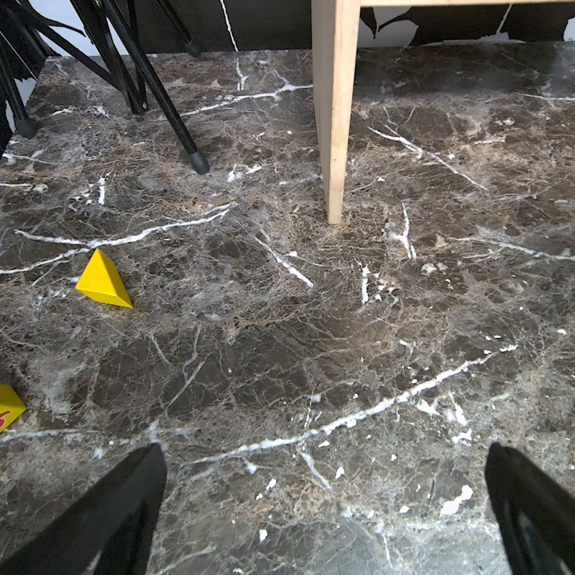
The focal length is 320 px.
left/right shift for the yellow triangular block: left: 21cm
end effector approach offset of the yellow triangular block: 20cm
